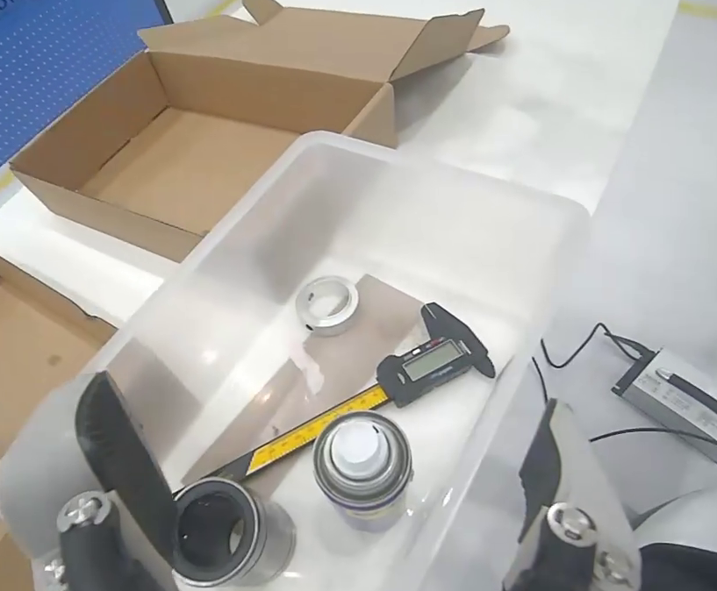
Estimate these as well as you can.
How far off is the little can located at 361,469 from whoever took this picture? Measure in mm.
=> 160 millimetres
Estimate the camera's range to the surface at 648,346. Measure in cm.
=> 108.2 centimetres
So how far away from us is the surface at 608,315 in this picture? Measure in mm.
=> 1163 millimetres
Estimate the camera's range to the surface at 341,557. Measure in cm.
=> 22.8 centimetres
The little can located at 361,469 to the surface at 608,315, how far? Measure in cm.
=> 120.5 centimetres
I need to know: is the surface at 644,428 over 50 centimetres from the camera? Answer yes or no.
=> yes
